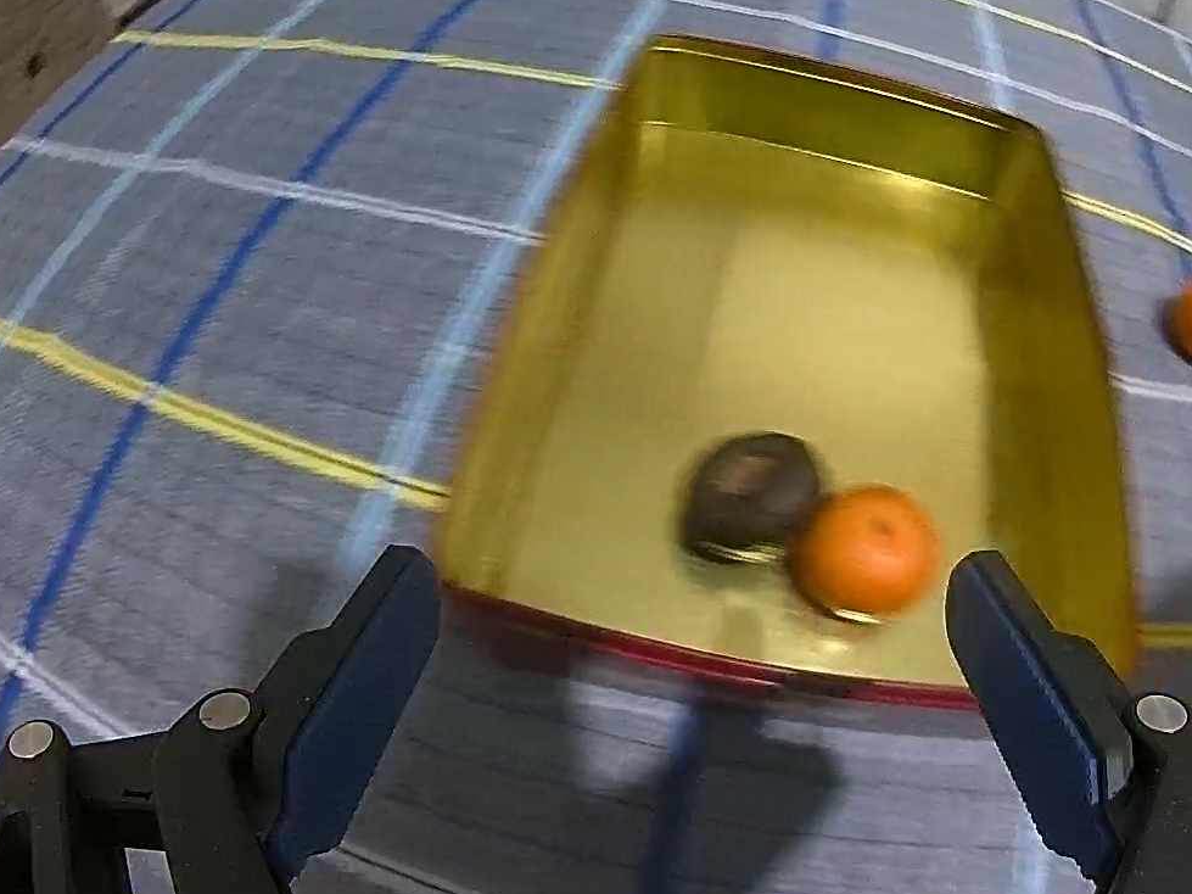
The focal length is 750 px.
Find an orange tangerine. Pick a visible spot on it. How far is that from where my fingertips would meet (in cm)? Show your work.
Where the fingertips would meet: pixel (687, 546), depth ≈ 13.1 cm
Orange tangerine: pixel (865, 548), depth ≈ 18.7 cm
Forward = object depth - fingertip depth = 18.7 - 13.1 = 5.6 cm
Right of the fingertips ≈ 4.6 cm
Down from the fingertips ≈ 1.7 cm
Distance = √(forward² + right² + down²) = √(5.6² + 4.6² + 1.7²) = 7.4 cm
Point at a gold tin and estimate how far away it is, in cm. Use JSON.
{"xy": [639, 260], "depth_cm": 27.7}
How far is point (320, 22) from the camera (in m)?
0.369
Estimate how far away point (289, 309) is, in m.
0.247
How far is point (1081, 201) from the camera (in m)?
0.340
